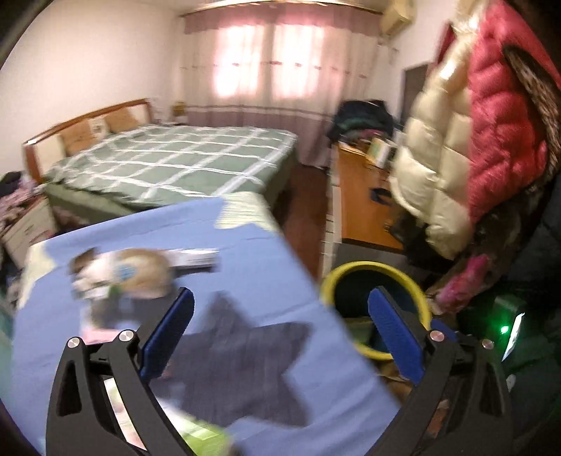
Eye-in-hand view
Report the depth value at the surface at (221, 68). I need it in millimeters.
about 2418mm

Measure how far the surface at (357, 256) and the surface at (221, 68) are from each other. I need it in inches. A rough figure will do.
about 126in

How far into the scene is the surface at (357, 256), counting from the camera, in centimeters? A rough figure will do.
about 75cm

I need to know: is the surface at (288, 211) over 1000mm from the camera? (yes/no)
yes

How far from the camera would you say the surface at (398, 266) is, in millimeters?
about 739mm

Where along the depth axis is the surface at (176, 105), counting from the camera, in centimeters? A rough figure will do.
about 279cm

